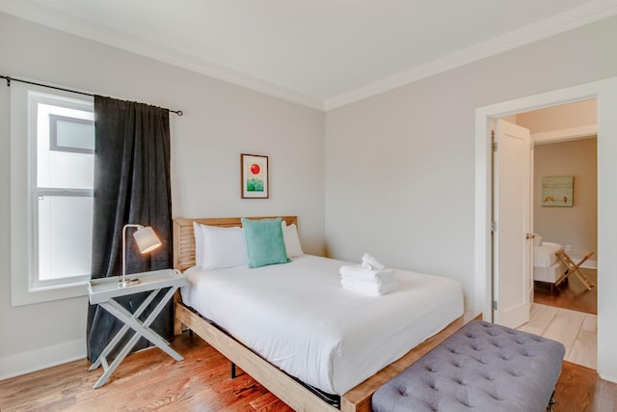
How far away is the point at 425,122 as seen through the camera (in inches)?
124

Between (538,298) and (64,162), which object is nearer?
(64,162)

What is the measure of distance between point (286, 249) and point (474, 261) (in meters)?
1.88

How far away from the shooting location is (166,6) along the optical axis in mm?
2188

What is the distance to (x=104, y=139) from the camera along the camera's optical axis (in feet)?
8.07

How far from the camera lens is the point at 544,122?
4270mm

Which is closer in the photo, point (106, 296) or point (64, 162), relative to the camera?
point (106, 296)

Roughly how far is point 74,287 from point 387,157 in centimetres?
326

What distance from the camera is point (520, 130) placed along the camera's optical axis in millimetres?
3113

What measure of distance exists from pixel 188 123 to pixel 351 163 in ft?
6.64

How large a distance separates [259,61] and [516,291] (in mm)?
3530

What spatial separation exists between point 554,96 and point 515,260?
1.59 metres

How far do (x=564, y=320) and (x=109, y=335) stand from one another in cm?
443

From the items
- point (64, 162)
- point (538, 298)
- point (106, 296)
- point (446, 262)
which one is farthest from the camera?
point (538, 298)

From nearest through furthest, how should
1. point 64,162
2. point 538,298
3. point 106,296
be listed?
point 106,296 → point 64,162 → point 538,298

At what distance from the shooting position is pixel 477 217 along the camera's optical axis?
9.09 feet

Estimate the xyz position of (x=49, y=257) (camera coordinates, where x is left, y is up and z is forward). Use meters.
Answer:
(2.08, -0.41, 2.40)

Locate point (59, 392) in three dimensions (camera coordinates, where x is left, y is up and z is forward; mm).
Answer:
(1685, -1258, 2023)

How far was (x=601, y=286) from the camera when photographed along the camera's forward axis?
2.16 metres

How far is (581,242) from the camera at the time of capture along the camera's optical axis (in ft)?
19.0

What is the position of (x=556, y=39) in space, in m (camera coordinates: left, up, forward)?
(-1.94, 1.30, 2.34)

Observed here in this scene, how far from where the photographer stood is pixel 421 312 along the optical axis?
1.89 m

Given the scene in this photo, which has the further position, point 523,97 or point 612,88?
point 523,97
